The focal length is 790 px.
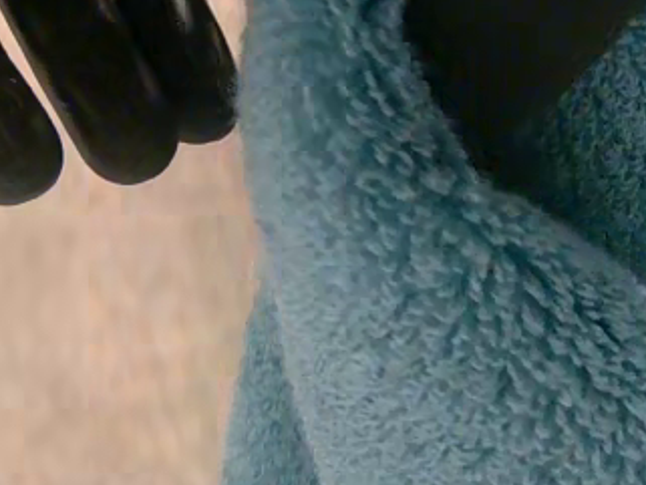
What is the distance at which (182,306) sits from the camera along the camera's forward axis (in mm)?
657

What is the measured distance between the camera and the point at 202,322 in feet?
2.170

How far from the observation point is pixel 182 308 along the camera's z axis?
657mm

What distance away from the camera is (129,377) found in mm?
637

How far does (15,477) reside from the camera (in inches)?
23.61

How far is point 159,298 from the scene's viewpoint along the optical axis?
0.650 meters

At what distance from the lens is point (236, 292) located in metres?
0.675

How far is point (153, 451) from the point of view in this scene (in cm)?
64.0
